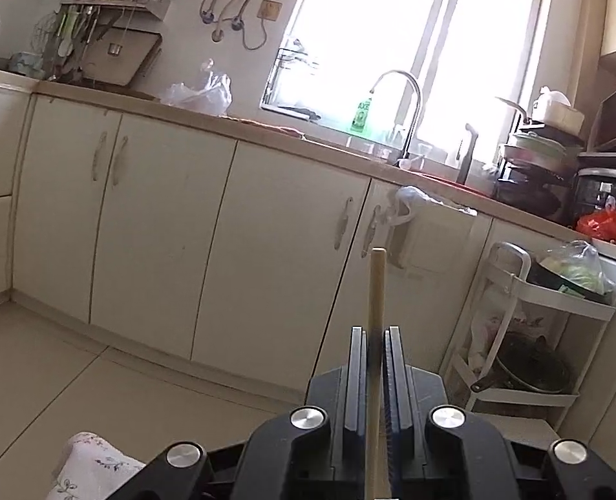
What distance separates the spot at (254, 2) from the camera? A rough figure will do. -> Approximately 1.4 meters.
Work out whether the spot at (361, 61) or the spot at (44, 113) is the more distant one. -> It's the spot at (361, 61).
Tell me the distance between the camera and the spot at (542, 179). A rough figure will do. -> The camera is 1.3 meters from the spot at (542, 179).
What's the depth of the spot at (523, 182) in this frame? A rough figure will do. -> The spot at (523, 182) sits about 1.4 meters away.
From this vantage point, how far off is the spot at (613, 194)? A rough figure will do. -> Looks like 1.1 meters.
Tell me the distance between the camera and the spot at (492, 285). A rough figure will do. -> That's 1.0 meters.
